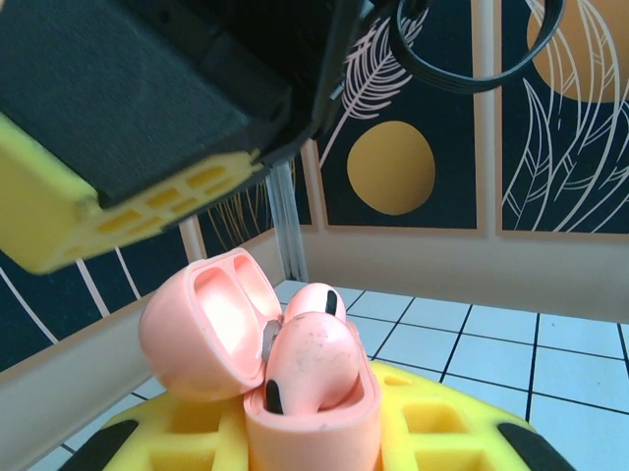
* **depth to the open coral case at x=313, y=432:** 53 millimetres.
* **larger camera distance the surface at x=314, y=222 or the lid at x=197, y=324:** The surface at x=314, y=222.
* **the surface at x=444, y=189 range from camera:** 701 millimetres.
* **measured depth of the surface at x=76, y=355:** 529 millimetres.
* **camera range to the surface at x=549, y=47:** 552 millimetres.
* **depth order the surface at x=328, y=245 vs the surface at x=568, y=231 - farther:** The surface at x=328, y=245.
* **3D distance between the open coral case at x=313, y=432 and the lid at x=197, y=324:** 24 millimetres.
